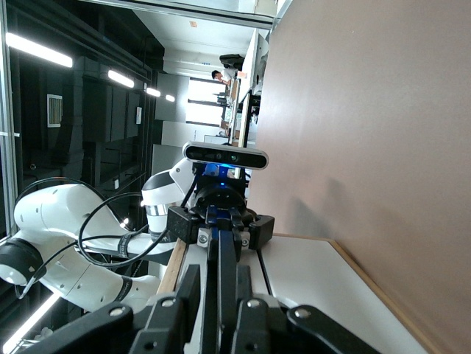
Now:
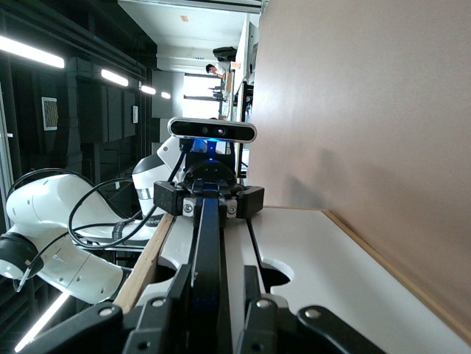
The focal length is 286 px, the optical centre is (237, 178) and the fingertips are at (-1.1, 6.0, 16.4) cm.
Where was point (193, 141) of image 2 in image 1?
[206, 165]
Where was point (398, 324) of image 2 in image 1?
out of view
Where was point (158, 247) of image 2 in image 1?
[174, 279]
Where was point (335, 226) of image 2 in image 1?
[342, 259]
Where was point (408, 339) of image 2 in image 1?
out of view
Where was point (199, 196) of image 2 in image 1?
[214, 227]
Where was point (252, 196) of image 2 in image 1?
[264, 228]
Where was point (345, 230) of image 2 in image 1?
[352, 265]
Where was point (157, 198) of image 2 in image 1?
[170, 224]
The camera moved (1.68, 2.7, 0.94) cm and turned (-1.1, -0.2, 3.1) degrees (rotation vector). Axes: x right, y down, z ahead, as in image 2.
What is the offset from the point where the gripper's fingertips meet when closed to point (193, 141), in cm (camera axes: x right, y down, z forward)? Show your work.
In image 1: (206, 165)
Lens distortion: small
With the camera's turn undone = (206, 165) rotated by (1.1, 0.2, -3.1) degrees = (206, 161)
Shift in y = 161 - 141 = 20 px
Pixels from centre = 161 - 178 = -17 px
Depth = (focal length · move down - pixels from centre · move ahead) / shift = (286 · 2.7 - (-17) · 0.94) / 20 = (772.2 - (-15.98)) / 20 = 788.18 / 20 = 39.4 cm
Right of the camera = (x - centre x) · depth / focal length = (193 - 237) · 39.4 / 286 = -6.1 cm
Down from the camera = (y - centre y) · depth / focal length = (141 - 178) · 39.4 / 286 = -5.1 cm
Offset = (right, down, depth) - fingertips = (-6.1, -5.1, 39.4) - (-1.1, 6.0, 16.4) = (-5.0, -11.1, 23.0) cm
Would the fingertips close on that exact spot? no
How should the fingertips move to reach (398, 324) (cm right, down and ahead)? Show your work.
In image 1: out of view, so can't triangulate
Depth ≈ 15.7 cm
Right of the camera ≈ 9.0 cm
Down from the camera ≈ 8.2 cm
Offset = (right, down, depth) - fingertips = (9.0, 8.2, 15.7) - (-1.1, 6.0, 16.4) = (10.1, 2.2, -0.7) cm
Would the fingertips close on that exact spot? no
